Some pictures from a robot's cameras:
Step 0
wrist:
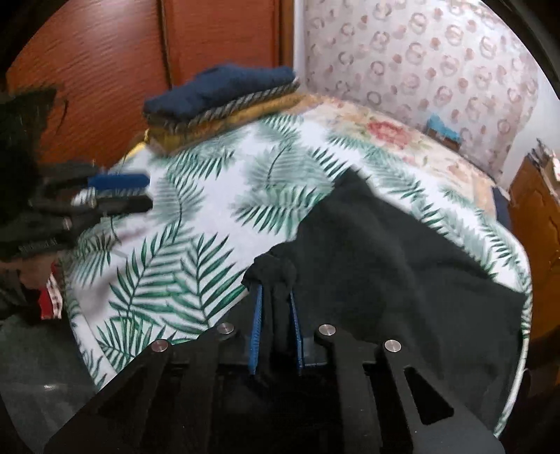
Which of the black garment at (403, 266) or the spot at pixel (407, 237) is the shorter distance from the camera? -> The black garment at (403, 266)
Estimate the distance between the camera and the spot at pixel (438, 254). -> Approx. 163 millimetres
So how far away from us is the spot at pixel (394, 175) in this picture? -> Approx. 263 millimetres
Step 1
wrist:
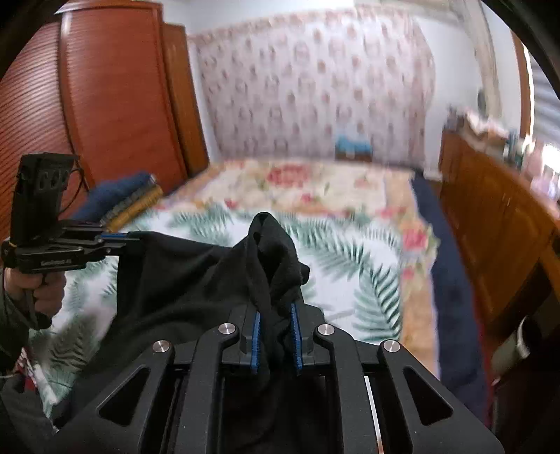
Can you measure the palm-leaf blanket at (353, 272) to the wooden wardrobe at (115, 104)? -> Approx. 1283 millimetres
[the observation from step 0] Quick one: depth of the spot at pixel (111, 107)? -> Approx. 544 millimetres
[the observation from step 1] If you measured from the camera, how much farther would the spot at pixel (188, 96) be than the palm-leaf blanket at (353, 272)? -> Approx. 1485 millimetres
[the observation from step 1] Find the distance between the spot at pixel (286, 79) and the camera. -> Approx. 1615 millimetres
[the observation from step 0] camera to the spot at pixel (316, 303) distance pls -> Approx. 136 millimetres
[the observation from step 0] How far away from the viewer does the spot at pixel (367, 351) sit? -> Approx. 67 millimetres
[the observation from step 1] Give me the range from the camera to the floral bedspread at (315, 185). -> Approx. 1096 millimetres
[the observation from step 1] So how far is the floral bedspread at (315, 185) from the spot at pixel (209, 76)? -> Approx. 1779 millimetres
